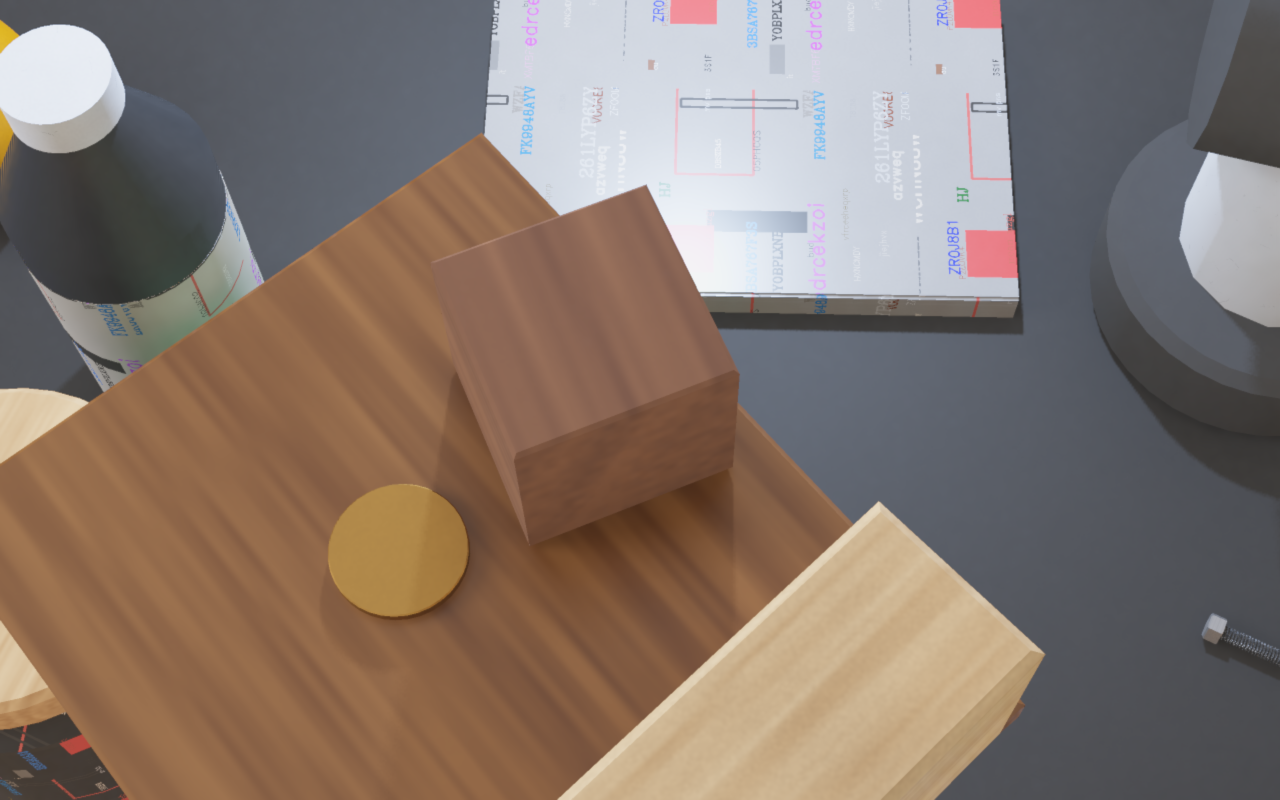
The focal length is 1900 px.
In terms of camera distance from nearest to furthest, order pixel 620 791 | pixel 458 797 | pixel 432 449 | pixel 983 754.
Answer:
1. pixel 620 791
2. pixel 458 797
3. pixel 432 449
4. pixel 983 754

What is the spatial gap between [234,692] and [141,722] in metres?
0.013

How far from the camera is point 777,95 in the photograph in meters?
0.651

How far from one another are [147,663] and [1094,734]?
368mm

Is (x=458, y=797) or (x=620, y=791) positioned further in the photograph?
(x=458, y=797)

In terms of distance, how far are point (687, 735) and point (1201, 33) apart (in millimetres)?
520

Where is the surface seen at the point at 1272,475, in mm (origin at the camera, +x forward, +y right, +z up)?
(601, 200, -24)

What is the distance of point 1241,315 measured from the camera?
23.09 inches

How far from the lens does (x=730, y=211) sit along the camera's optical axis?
63.1 centimetres

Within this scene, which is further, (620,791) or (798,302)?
(798,302)

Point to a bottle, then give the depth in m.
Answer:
[114,204], 0.496 m

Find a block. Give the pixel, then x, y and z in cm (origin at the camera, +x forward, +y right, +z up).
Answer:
[589,362], at (25.1, -0.7, 0.5)

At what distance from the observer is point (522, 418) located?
247 millimetres

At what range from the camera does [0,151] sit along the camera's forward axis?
60.7 centimetres

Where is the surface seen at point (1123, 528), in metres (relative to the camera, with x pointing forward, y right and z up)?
(0.594, 0.151, -0.040)

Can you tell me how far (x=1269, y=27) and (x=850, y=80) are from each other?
0.203 metres

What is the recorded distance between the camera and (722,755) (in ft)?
0.728

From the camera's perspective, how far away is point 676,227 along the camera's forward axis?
24.77 inches

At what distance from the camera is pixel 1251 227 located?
0.551 meters
